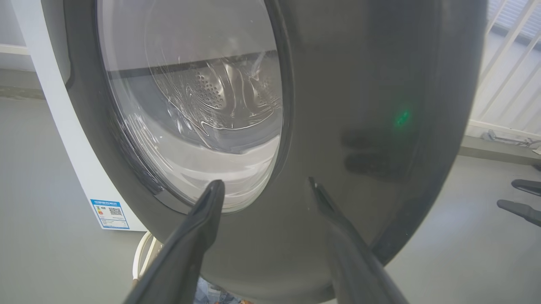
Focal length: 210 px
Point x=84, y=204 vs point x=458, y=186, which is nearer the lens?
point x=84, y=204
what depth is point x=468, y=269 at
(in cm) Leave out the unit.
63.8
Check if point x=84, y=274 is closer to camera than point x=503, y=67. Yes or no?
yes
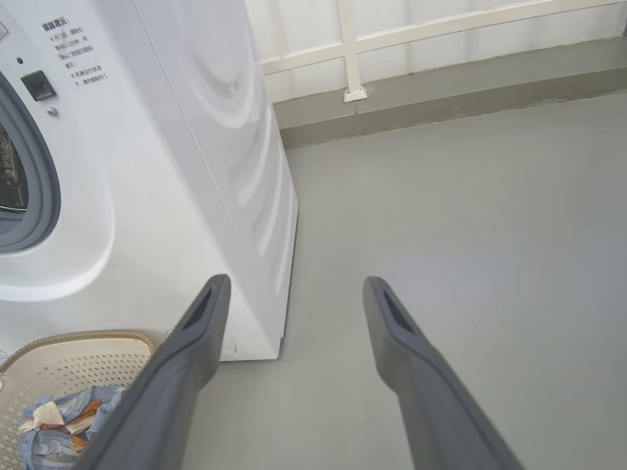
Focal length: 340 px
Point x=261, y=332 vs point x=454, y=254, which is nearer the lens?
point x=261, y=332
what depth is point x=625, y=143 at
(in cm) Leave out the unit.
76.5
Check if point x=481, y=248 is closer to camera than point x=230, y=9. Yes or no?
no
